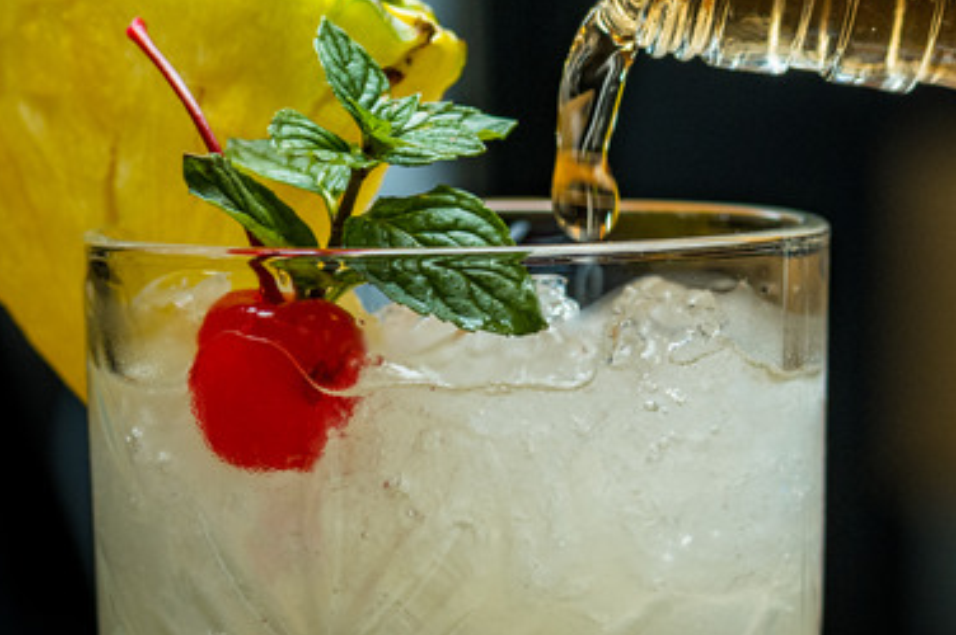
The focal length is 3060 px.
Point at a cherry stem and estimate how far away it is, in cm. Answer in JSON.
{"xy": [204, 135], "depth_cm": 34.5}
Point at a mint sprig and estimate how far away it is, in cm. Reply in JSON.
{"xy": [385, 217], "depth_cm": 33.5}
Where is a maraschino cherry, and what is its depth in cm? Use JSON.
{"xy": [268, 354], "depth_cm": 32.4}
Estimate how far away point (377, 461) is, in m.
0.33
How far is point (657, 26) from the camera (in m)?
0.36
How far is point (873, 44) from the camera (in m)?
0.36
